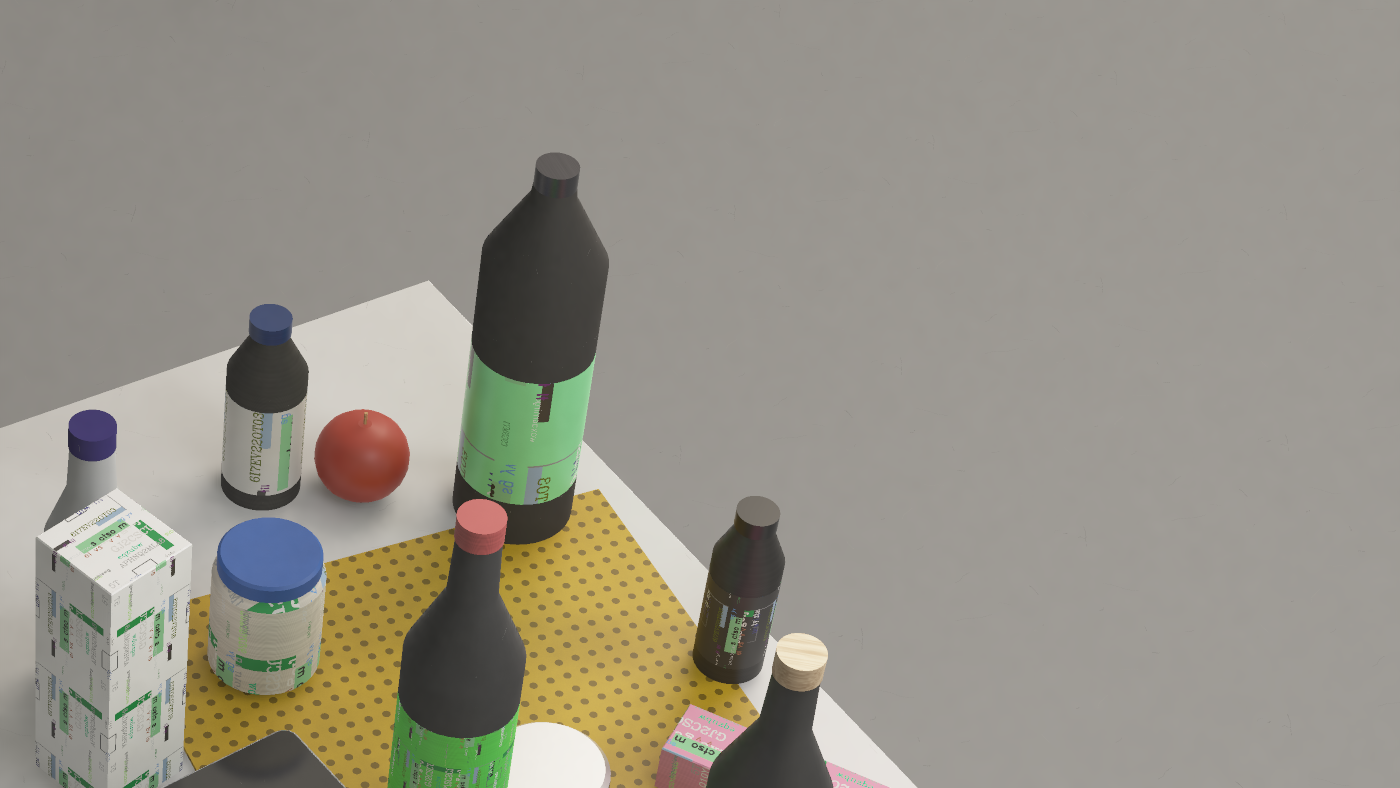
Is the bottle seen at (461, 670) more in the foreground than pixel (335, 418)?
Yes
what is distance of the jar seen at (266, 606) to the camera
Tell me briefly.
The z-distance from the camera to the jar seen at (266, 606) is 6.6ft.
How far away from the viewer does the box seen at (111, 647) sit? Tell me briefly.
From the lens, the box seen at (111, 647) is about 6.2ft away.
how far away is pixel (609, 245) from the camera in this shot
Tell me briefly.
Measured from the camera, pixel (609, 245) is 12.5ft away.
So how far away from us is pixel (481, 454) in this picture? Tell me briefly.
From the lens, pixel (481, 454) is about 7.2ft away.
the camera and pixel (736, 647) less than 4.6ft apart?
No
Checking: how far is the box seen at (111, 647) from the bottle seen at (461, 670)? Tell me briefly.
The distance of the box seen at (111, 647) from the bottle seen at (461, 670) is about 0.7ft.
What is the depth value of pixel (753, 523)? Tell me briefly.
The distance between the lens and pixel (753, 523) is 6.8ft.
